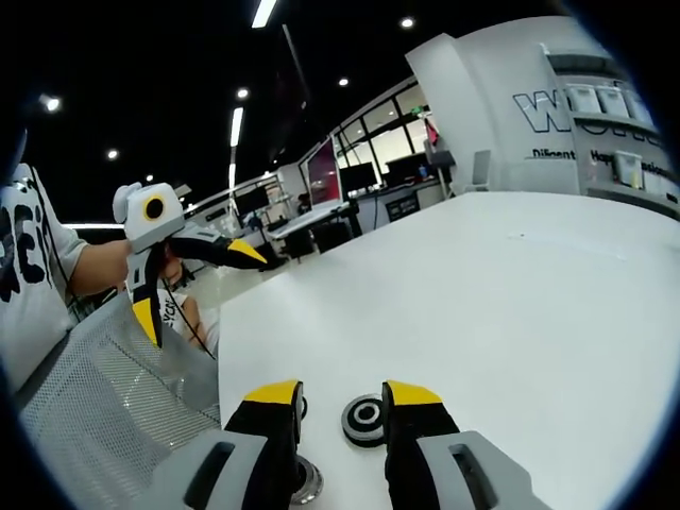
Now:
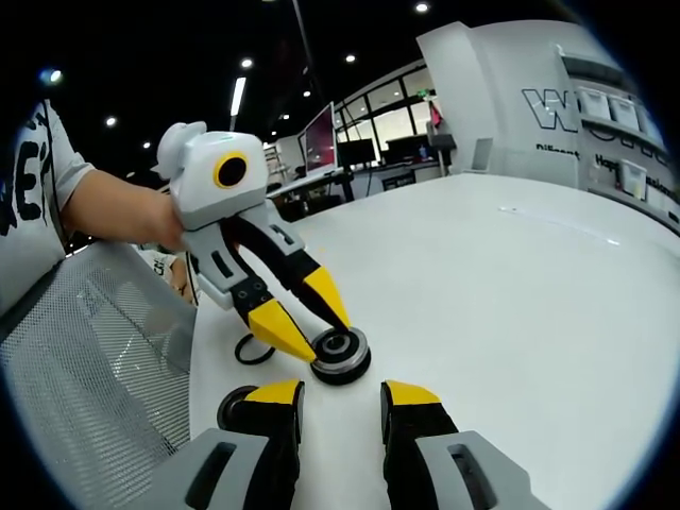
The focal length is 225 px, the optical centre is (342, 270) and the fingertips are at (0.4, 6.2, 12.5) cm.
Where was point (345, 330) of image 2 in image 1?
[371, 400]
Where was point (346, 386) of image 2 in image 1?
[374, 449]
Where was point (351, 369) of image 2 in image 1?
[378, 436]
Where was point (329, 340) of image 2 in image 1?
[360, 409]
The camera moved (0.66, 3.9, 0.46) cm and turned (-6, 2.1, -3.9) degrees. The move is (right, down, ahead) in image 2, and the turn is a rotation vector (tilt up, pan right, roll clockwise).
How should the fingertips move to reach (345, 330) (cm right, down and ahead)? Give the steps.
In image 1: (371, 400)
Lens distortion: too large to triangulate
Depth ~ 15.3 cm
Right of the camera = (x - centre x) * depth / focal length = (345 - 342) * 15.3 / 225 = 0.2 cm
Down from the camera = (y - centre y) * depth / focal length = (330 - 270) * 15.3 / 225 = 4.1 cm
From the fingertips = (right, down, depth) - fingertips = (0.2, 4.1, 15.3) - (0.4, 6.2, 12.5) = (-0.2, -2.1, 2.8) cm
Would the fingertips close on that exact spot? no
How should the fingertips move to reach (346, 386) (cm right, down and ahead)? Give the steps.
In image 1: (374, 449)
Lens distortion: too large to triangulate
Depth ~ 13.6 cm
Right of the camera ~ 0.3 cm
Down from the camera ~ 7.7 cm
From the fingertips = (right, down, depth) - fingertips = (0.3, 7.7, 13.6) - (0.4, 6.2, 12.5) = (-0.1, 1.5, 1.1) cm
Would the fingertips close on that exact spot? maybe
